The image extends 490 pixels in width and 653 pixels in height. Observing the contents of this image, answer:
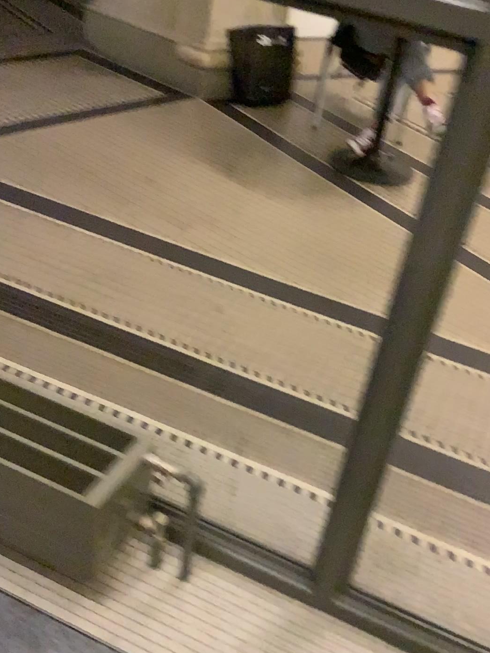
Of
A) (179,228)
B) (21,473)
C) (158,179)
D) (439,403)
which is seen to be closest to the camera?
(21,473)

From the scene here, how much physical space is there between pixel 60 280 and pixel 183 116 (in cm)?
174

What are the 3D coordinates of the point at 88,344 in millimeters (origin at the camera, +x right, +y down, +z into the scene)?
(-453, 51, 2175)

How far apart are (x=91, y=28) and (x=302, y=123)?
5.34 ft

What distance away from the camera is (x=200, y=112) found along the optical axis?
3975 mm

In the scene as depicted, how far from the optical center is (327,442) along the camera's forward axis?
6.47ft

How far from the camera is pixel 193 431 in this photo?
6.39ft

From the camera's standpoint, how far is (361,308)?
8.28ft

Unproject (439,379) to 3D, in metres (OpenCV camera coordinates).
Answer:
(0.52, 0.14, 1.96)

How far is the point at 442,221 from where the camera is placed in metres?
1.05

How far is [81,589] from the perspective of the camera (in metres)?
1.47

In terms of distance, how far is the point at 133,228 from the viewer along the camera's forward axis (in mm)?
2816

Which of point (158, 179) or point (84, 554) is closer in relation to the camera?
point (84, 554)

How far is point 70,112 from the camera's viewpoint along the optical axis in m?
3.76

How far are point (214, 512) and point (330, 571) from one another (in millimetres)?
390

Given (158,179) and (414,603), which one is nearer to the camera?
(414,603)

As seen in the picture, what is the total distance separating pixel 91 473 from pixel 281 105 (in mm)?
3229

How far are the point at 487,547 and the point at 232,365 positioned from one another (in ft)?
2.87

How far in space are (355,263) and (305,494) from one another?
121 cm

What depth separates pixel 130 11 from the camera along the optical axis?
14.0 ft

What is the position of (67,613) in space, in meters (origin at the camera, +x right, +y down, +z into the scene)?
(-0.34, 0.55, 1.43)

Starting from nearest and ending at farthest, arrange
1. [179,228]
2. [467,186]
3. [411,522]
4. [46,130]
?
1. [467,186]
2. [411,522]
3. [179,228]
4. [46,130]

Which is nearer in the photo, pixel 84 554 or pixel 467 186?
pixel 467 186
